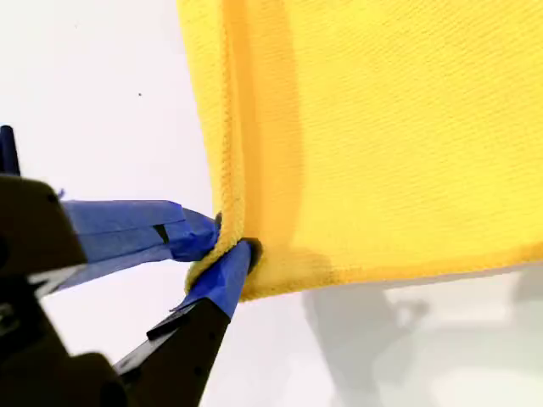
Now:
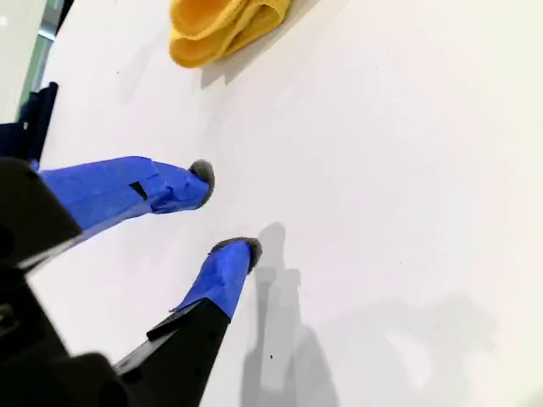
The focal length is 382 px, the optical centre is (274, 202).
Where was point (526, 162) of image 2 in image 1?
out of view
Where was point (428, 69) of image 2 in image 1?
out of view
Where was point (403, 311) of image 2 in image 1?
out of view
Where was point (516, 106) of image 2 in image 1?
out of view
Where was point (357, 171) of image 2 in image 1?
out of view
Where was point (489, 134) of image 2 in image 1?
out of view
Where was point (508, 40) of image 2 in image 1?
out of view
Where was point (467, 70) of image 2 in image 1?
out of view
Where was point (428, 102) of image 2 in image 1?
out of view
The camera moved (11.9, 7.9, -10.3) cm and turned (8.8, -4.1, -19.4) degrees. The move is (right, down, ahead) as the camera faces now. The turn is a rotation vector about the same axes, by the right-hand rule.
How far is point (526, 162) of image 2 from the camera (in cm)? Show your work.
Match in image 1: out of view, so can't triangulate
Estimated depth: about 12.1 cm
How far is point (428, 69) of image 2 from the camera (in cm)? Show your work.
Match in image 1: out of view, so can't triangulate
Estimated depth: about 15.5 cm
